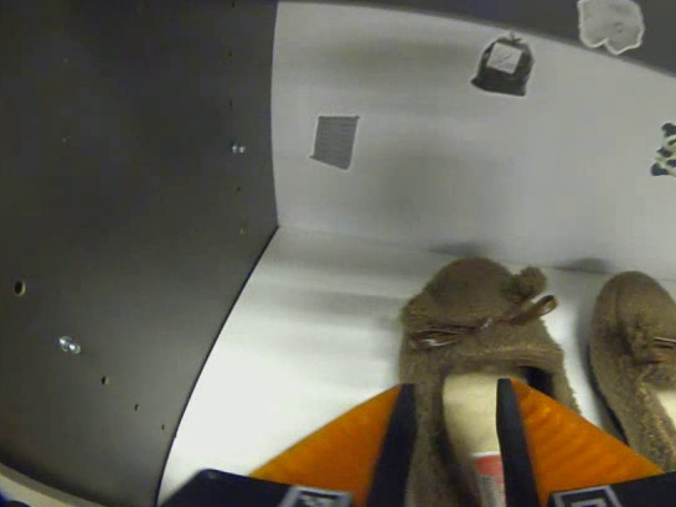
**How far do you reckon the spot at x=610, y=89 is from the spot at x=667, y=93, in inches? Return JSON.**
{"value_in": 1.8}

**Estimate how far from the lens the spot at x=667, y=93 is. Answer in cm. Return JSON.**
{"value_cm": 17.6}

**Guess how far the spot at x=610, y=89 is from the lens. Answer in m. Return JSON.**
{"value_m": 0.191}

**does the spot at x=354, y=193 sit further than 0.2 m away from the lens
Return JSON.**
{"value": true}

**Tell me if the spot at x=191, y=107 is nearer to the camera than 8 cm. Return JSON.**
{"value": false}

